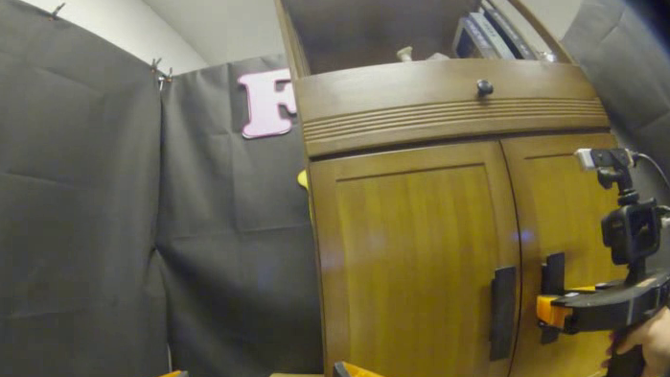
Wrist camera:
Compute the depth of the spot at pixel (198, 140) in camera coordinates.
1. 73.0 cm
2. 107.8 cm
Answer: 1. 73.0 cm
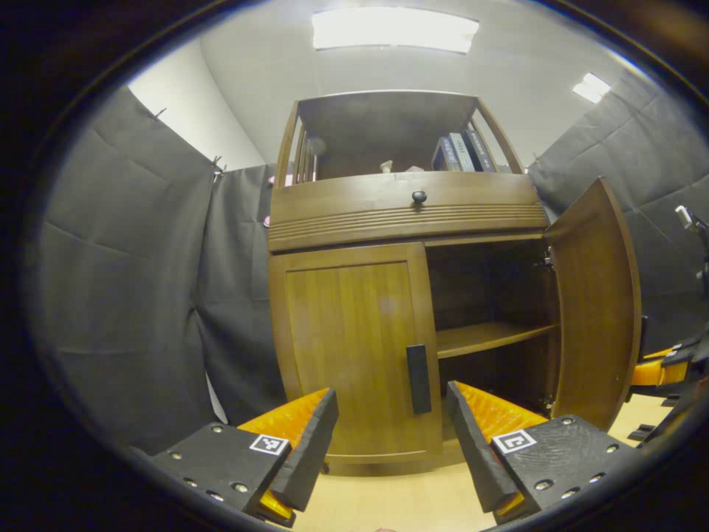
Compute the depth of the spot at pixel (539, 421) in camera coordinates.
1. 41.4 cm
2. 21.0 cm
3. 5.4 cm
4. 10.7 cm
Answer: 3. 5.4 cm
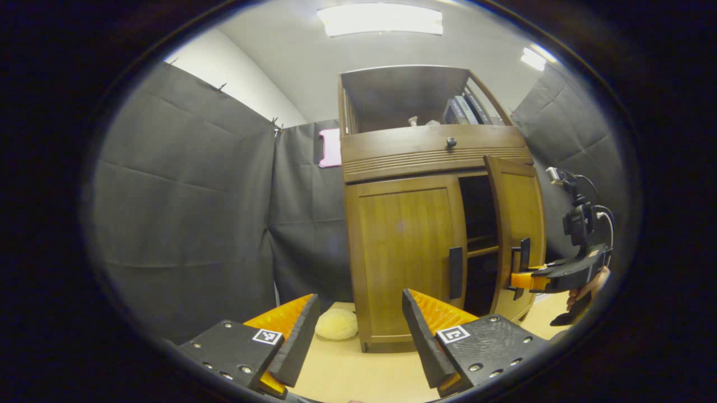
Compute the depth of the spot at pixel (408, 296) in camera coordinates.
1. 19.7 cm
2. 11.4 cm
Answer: 2. 11.4 cm
